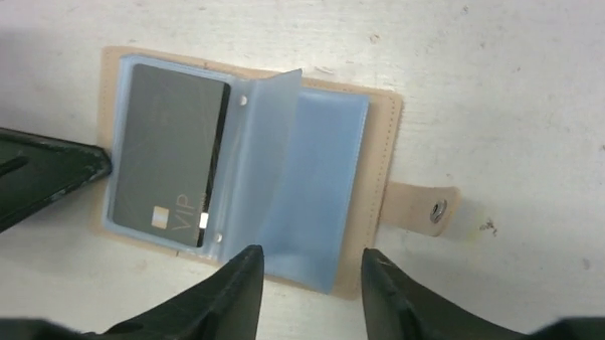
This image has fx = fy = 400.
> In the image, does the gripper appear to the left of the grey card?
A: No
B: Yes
A
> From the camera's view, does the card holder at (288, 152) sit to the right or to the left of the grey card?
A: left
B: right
B
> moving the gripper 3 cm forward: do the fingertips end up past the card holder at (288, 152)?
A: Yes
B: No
B
